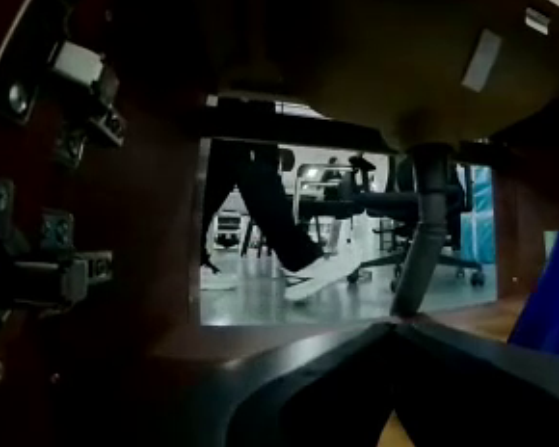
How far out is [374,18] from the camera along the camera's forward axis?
7.73 inches

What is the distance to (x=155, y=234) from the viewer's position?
30.3cm

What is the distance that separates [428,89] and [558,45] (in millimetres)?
158

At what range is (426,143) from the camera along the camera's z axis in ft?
0.893

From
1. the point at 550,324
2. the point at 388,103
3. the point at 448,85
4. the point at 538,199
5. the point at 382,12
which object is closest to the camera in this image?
the point at 550,324

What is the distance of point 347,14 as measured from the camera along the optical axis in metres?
0.202

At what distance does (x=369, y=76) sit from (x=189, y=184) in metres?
0.276

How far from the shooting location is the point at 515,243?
43.0 centimetres

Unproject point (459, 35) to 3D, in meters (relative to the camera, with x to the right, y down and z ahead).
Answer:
(0.148, -0.167, 0.189)

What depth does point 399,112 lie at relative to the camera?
0.279 metres

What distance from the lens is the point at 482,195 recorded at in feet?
6.660

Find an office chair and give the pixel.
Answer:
(453,201)

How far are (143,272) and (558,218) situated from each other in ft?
1.869

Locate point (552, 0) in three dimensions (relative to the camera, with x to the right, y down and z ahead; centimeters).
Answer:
(17.1, -15.2, 10.2)

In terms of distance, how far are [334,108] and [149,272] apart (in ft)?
0.843

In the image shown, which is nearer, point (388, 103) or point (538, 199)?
point (388, 103)

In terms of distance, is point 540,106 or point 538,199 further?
point 538,199

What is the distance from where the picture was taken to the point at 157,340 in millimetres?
310
